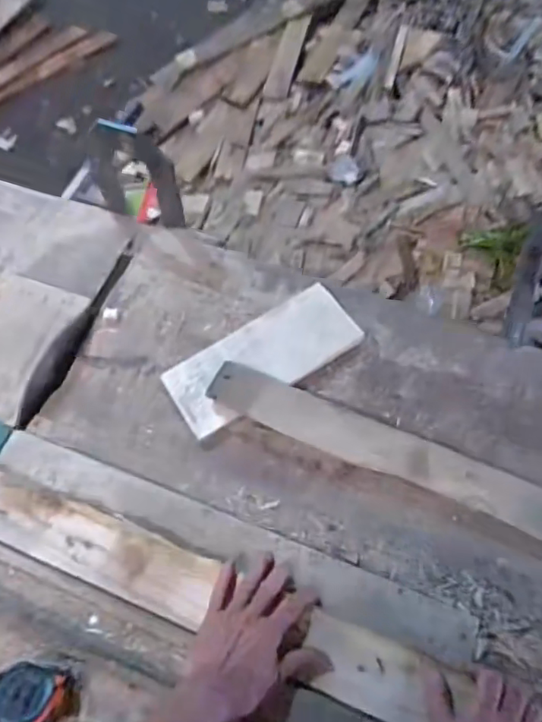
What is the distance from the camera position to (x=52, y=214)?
953mm

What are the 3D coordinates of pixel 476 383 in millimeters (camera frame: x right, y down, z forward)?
(288, 32, 776)

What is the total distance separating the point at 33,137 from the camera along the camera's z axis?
2.112m

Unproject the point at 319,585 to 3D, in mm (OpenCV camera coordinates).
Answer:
(58, 267, 649)

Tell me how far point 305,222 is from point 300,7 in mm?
1064

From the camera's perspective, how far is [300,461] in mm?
741

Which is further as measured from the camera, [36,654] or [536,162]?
[536,162]

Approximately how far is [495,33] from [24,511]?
1.940 m

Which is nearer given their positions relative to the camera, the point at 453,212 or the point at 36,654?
the point at 36,654

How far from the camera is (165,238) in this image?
0.909 metres

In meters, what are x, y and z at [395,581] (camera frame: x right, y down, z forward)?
(0.148, 0.263, 0.654)

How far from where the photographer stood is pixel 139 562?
2.113 ft

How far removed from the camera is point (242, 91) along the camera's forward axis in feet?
6.362

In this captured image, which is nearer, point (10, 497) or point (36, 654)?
point (36, 654)

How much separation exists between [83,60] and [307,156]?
1268 millimetres

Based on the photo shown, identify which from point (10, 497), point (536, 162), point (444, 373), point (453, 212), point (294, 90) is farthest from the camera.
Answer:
point (294, 90)

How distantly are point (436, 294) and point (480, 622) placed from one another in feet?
3.341

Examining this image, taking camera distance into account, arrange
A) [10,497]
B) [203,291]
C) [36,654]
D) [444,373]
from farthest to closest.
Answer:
[203,291] → [444,373] → [10,497] → [36,654]

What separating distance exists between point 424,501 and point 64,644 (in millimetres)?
460

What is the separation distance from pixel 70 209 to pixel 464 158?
113.5 cm

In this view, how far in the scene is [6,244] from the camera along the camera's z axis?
919 millimetres

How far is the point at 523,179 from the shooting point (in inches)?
63.09

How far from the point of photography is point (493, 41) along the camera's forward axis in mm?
1753
